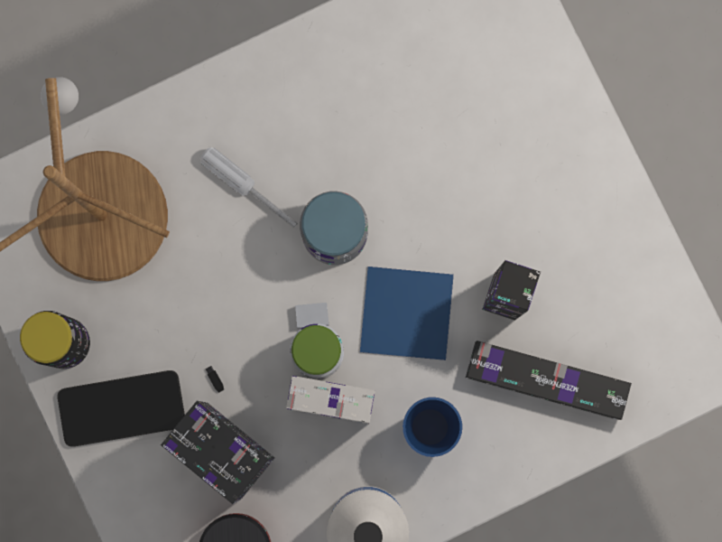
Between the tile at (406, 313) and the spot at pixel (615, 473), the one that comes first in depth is the tile at (406, 313).
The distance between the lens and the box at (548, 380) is 2.37 m.
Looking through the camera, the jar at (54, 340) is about 2.26 m away.
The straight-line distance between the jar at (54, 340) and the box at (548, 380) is 0.57 m.
